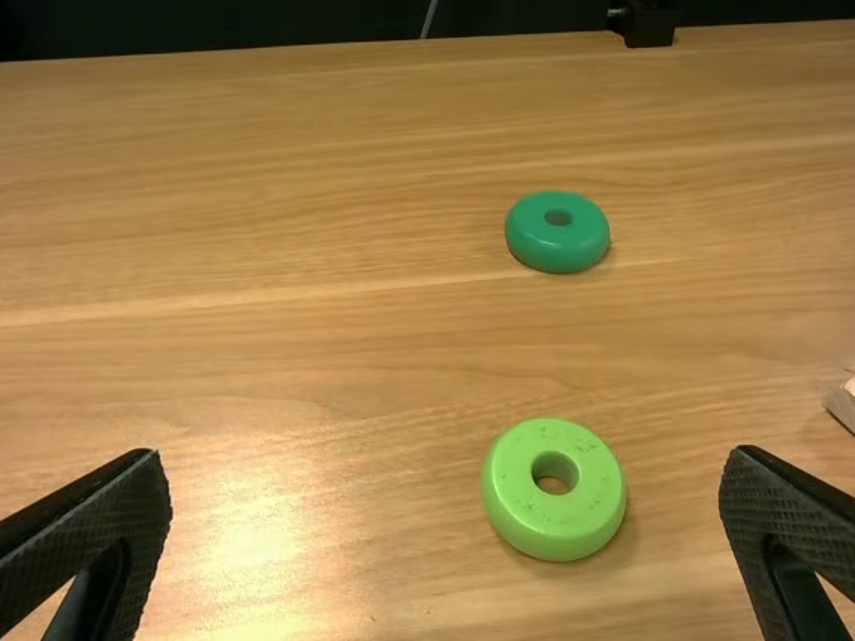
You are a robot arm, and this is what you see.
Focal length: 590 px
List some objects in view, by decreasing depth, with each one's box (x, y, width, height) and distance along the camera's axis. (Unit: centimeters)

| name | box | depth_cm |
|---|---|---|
| dark green ring | [505, 192, 104, 82] | 31.5 |
| light green ring | [481, 418, 146, 144] | 19.6 |

